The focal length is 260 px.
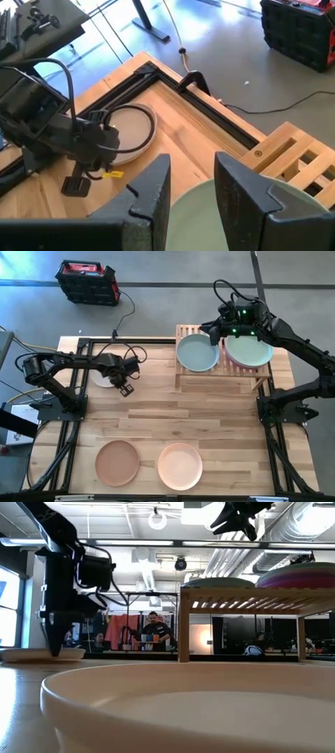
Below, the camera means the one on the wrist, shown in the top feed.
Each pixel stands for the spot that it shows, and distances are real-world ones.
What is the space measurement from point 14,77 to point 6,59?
60.3 centimetres

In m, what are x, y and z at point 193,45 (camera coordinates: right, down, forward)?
(0.232, -0.721, 2.334)

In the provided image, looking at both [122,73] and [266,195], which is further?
[122,73]

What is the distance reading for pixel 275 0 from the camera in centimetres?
161.2

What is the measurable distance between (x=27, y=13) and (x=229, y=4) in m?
2.066

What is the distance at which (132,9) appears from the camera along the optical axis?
3.281m

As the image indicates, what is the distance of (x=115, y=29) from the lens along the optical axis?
3124 mm

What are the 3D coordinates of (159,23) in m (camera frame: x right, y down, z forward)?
(-0.089, -1.129, 2.843)

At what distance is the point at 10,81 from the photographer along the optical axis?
1.255 feet

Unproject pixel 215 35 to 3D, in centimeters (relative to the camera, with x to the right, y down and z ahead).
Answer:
(43.0, -80.7, 230.5)

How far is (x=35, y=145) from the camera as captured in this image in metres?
0.664

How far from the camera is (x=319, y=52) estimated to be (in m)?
1.529

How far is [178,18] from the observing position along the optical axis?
9.052ft

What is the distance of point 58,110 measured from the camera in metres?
0.407

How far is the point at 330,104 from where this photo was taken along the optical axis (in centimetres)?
145.1

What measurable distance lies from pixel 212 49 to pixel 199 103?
170.8cm

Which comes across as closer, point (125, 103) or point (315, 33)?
point (125, 103)

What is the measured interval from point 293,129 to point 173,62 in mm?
2086

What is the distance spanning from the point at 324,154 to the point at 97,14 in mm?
3711

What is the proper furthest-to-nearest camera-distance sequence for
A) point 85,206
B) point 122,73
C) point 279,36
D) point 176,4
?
point 176,4
point 279,36
point 122,73
point 85,206

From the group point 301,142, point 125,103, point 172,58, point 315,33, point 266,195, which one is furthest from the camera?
point 172,58

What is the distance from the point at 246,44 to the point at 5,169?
6.189 ft
